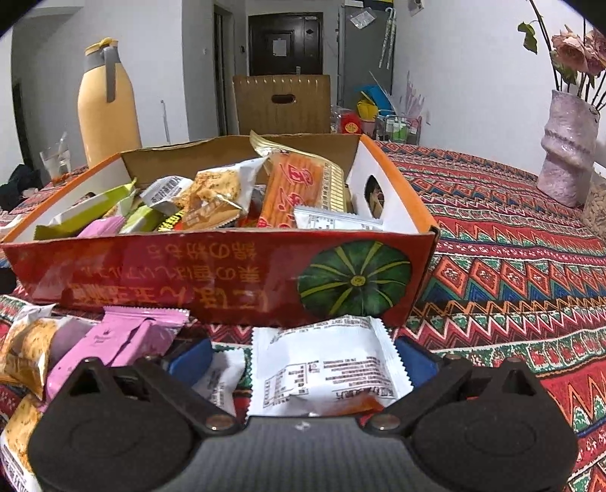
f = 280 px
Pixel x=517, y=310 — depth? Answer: 173 mm.
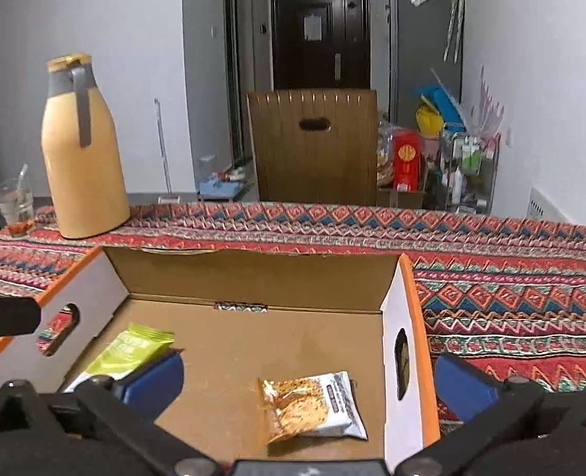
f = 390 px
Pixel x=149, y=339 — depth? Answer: 321 mm.
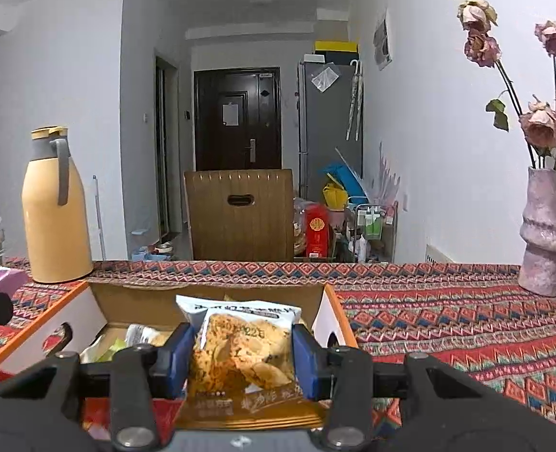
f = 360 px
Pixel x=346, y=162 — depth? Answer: 3007 mm.
